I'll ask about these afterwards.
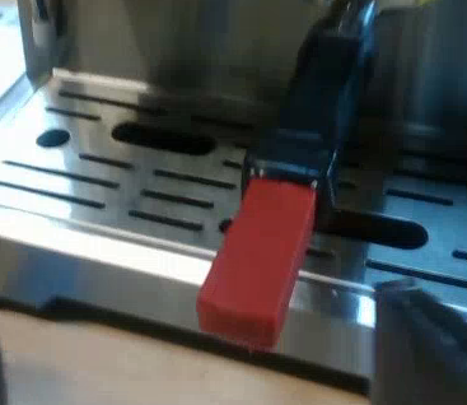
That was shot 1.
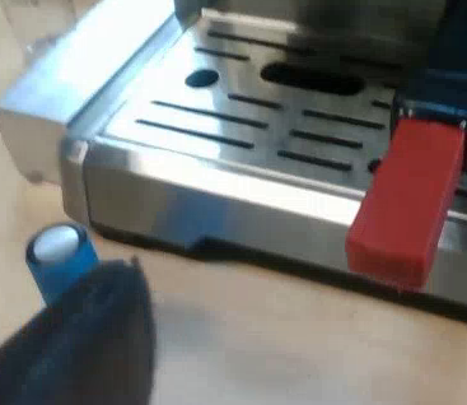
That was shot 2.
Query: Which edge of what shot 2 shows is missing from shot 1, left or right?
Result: left
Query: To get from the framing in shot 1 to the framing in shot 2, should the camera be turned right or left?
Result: left
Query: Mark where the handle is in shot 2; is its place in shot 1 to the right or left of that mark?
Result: left
